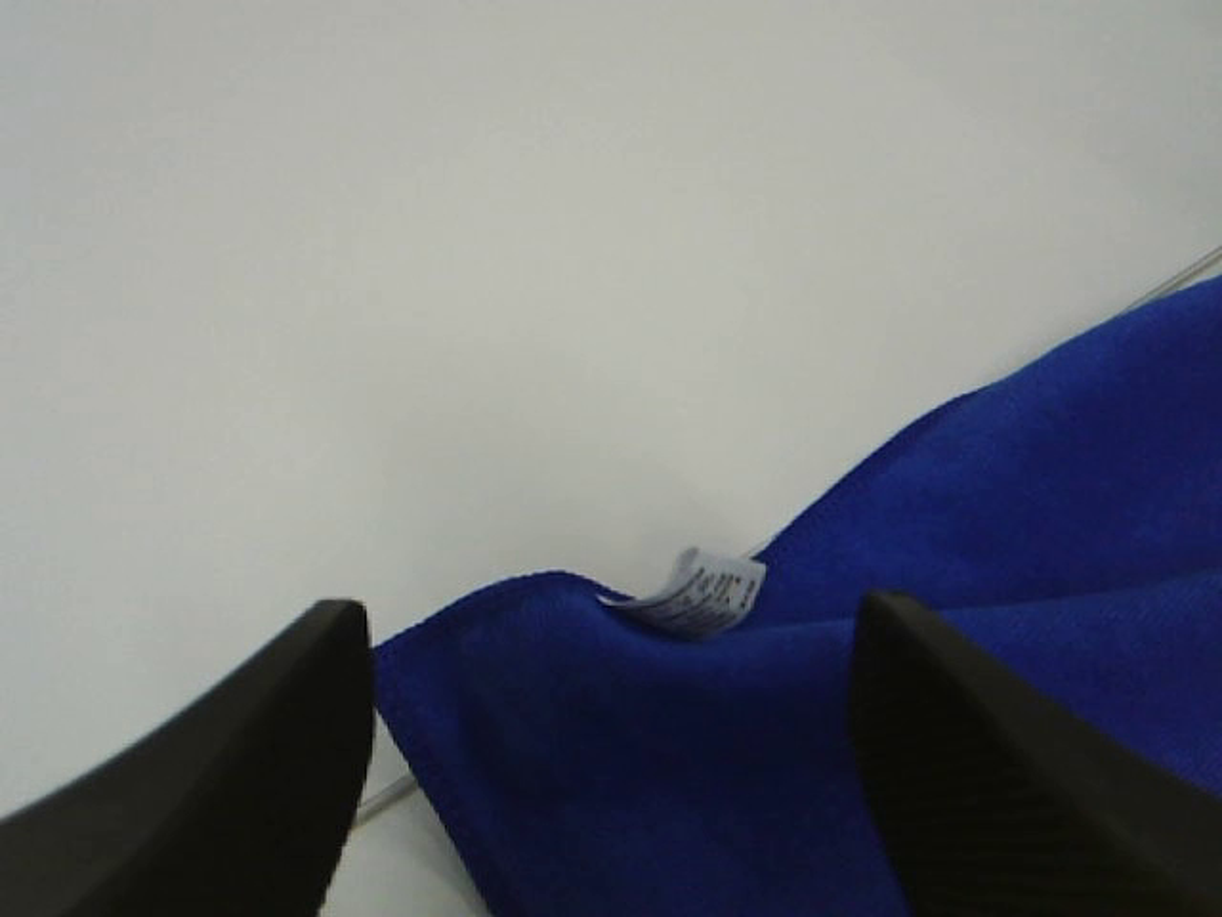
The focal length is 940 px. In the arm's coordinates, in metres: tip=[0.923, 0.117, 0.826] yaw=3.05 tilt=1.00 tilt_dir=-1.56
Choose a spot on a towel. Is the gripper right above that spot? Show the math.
Towel: at (613, 765)
Spot straight below the gripper: (663, 832)
Offset right in the image ≈ -0.010 m
Offset up in the image ≈ 0.013 m
Image right, in the arm's axes = (cos(yaw), sin(yaw)) = (cos(3.05), sin(3.05)) = (-0.996, 0.091)
Image up, in the arm's axes = (-sin(yaw), cos(yaw)) = (-0.091, -0.996)
Move = offset right × image right + offset up × image up = -0.010 × (-0.996, 0.091) + 0.013 × (-0.091, -0.996) = (0.009, -0.014) m
New position = tip + move = (0.923, 0.117) + (0.009, -0.014) = (0.932, 0.103) m
Distance to move = √(0.009² + (-0.014)²) = 0.017 m
Lined up (within 0.02 m)? 0.017 < 0.02, so yes
